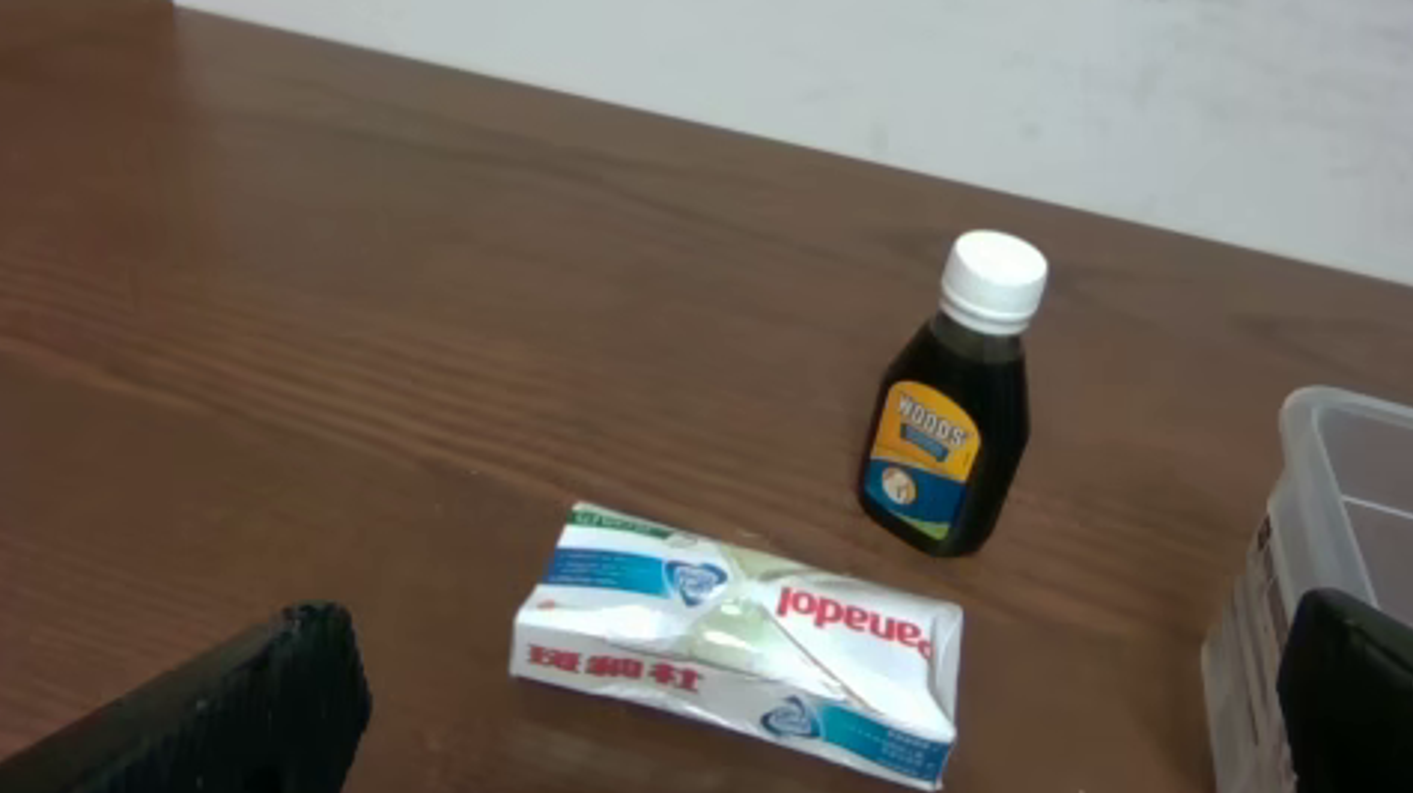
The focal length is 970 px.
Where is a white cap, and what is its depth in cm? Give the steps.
Location: (988, 287)
Edges: (945, 266), (1038, 298)
Size in the image = sqrt((1038 - 945)^2 + (298 - 266)^2) = 98 px
Physical size ≈ 3.0 cm
Distance from the camera = focal length * physical size / size in the image = 970 * 3.0 / 98 = 29.7 cm
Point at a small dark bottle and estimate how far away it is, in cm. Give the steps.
Location: (949, 433)
Edges: (892, 364), (1025, 416)
Size in the image = sqrt((1025 - 892)^2 + (416 - 364)^2) = 143 px
Physical size ≈ 4.6 cm
Distance from the camera = focal length * physical size / size in the image = 970 * 4.6 / 143 = 31.2 cm
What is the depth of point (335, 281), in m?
0.426
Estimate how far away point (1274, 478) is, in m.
0.410
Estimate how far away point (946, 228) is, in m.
0.561
